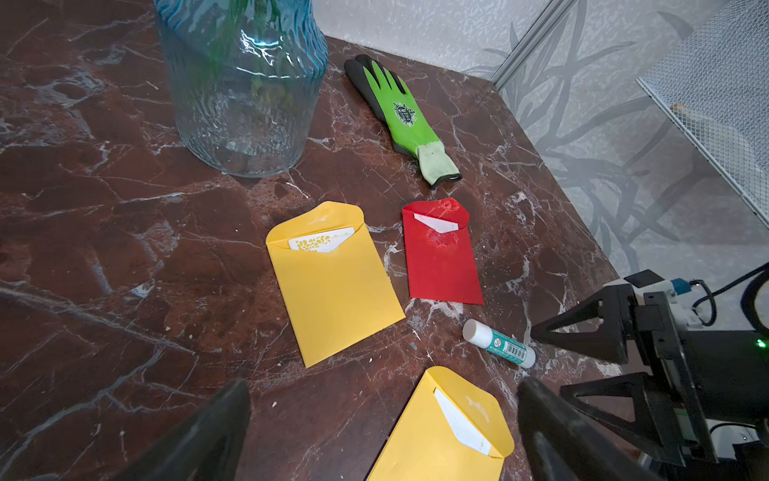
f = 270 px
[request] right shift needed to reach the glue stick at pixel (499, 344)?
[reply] yes
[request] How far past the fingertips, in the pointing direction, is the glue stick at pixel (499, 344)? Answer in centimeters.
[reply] 16
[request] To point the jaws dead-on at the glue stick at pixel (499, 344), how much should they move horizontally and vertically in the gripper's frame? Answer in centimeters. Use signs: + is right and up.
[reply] 13, -14
